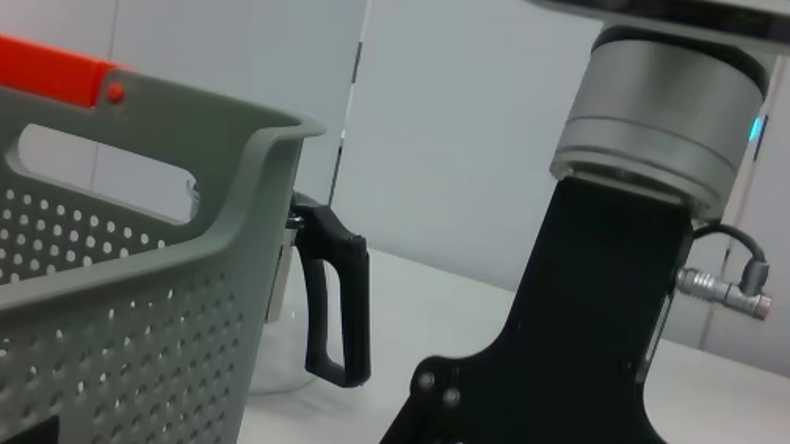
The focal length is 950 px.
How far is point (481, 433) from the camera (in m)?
0.292
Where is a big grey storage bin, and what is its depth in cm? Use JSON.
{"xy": [27, 309], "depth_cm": 24.3}
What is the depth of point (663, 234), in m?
0.273
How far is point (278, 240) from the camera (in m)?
0.373
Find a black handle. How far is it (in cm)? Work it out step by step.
Position in the image: (323, 239)
Edges: (327, 206), (343, 386)
Size in the image = sqrt((343 - 327)^2 + (386 - 206)^2) = 181 px
Real size: about 10.9 cm
Distance = focal length * real size / size in the image = 950 * 10.9 / 181 = 57.2 cm
